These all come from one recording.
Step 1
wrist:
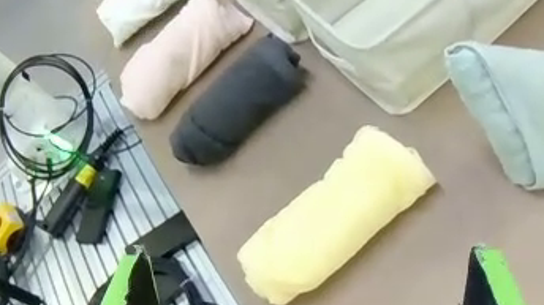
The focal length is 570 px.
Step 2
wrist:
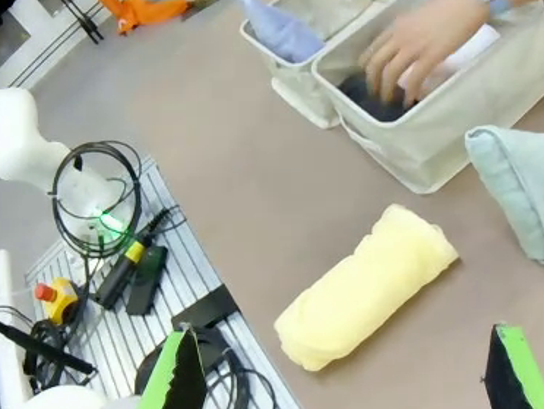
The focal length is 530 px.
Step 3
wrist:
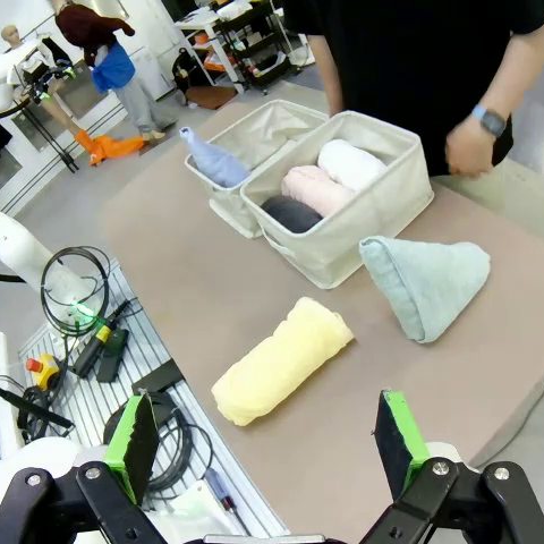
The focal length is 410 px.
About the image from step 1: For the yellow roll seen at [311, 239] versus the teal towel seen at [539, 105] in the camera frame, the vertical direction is down.
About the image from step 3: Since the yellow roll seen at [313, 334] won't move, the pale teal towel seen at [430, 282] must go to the left in the image to meet it.
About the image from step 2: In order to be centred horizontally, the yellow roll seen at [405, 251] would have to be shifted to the left.
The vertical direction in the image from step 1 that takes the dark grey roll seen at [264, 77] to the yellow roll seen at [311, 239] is down.
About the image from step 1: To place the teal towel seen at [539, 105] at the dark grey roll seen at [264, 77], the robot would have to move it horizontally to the left in the image.
